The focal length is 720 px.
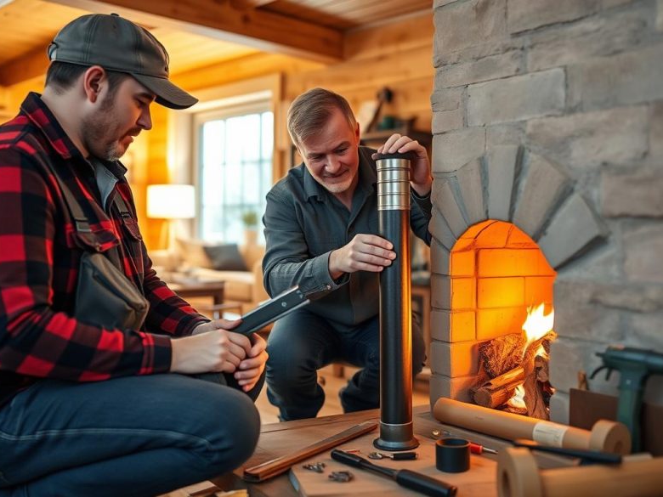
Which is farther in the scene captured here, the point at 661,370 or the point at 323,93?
the point at 323,93

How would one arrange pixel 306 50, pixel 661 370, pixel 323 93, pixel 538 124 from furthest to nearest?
pixel 306 50, pixel 323 93, pixel 538 124, pixel 661 370

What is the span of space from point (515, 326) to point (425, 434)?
1.86 ft

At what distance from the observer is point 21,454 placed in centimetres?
147

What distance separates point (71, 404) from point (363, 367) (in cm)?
109

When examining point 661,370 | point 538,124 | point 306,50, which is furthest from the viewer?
point 306,50

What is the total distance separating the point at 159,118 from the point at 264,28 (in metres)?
3.23

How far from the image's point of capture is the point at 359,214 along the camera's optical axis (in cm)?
233

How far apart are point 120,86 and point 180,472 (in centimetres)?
85

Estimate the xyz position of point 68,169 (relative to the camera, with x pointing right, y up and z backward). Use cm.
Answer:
(-57, 17, -159)

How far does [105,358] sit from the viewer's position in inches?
58.3

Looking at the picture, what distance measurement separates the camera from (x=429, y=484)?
1486mm

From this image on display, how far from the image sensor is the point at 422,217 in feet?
7.68

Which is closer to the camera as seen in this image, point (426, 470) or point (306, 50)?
point (426, 470)

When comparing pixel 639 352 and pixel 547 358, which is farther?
pixel 547 358

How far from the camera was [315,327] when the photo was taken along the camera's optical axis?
2.33 metres

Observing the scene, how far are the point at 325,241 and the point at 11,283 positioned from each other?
1.11m

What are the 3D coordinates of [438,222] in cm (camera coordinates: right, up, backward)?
(30, 8, -206)

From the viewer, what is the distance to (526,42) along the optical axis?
1773mm

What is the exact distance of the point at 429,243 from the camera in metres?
2.17

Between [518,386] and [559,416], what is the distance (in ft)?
1.47

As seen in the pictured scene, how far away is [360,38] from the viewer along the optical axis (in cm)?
540

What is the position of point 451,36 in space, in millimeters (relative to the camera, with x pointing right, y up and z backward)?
(333, 587, -1992)
